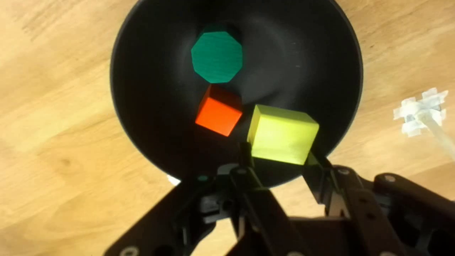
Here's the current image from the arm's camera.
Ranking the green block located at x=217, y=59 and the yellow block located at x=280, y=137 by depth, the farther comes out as the green block.
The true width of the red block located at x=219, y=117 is 3 cm.
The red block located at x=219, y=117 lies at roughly 22 cm from the camera.
